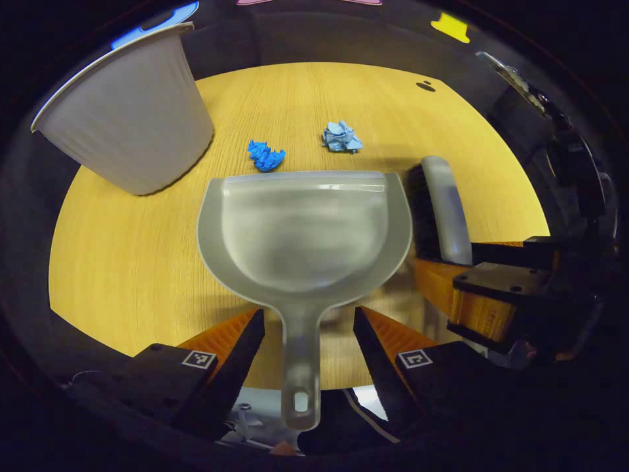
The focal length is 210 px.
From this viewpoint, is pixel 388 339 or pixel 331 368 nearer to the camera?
pixel 388 339

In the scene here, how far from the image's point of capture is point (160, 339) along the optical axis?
0.517ft

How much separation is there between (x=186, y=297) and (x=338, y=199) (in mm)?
186

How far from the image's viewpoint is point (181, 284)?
0.177 meters

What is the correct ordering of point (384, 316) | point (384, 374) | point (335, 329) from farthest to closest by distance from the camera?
point (335, 329), point (384, 316), point (384, 374)

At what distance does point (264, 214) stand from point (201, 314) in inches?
5.05

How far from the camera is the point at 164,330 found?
161 millimetres

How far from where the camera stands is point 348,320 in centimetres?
16.9

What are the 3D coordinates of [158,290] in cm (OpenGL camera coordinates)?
(-17.1, -6.8, -17.4)

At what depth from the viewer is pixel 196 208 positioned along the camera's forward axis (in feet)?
0.657

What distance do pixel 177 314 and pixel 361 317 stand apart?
181 millimetres

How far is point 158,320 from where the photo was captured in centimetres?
16.4

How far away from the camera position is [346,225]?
0.596ft

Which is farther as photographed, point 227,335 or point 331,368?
point 331,368

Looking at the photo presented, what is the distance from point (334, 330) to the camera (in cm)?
16.7

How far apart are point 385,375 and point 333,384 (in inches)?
4.80

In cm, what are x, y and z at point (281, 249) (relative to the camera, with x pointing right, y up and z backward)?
(-2.9, -1.3, -17.8)

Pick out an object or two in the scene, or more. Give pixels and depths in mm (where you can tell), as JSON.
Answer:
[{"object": "wooden desktop", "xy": [135, 255]}, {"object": "grey small broom", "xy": [443, 207]}, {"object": "grey dustpan", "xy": [305, 230], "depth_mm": 182}, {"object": "grey ribbed garbage bin", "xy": [126, 124]}]
